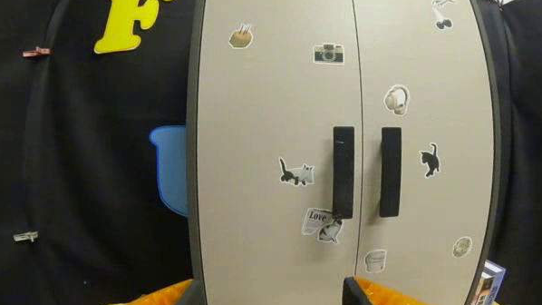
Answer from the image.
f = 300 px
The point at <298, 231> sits 0.440 m from the camera.
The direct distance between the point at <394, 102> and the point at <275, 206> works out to 0.263 m.
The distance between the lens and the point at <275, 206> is 0.440 m.
